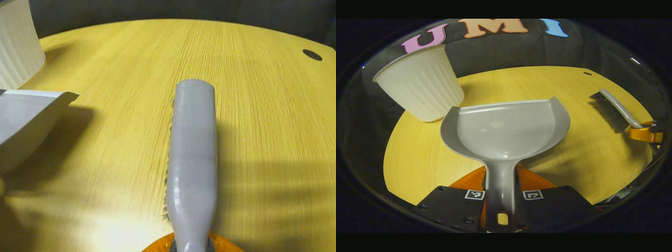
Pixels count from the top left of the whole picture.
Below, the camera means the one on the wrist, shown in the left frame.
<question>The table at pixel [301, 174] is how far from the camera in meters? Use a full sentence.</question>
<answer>Along the camera's viewing axis, the table at pixel [301, 174] is 0.176m out.</answer>
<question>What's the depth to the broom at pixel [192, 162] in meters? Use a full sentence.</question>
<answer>The depth at the broom at pixel [192, 162] is 0.120m.</answer>
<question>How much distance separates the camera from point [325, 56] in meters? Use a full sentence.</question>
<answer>The range from the camera to point [325, 56] is 0.367m.</answer>
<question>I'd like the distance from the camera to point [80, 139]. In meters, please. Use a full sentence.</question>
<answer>The depth at point [80, 139] is 0.219m.</answer>
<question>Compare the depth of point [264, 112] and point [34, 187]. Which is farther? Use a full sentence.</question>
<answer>When point [264, 112] and point [34, 187] are compared by camera distance, the farther is point [264, 112].</answer>
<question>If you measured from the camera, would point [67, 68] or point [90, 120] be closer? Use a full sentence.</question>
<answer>Out of point [67, 68] and point [90, 120], closest to the camera is point [90, 120].</answer>
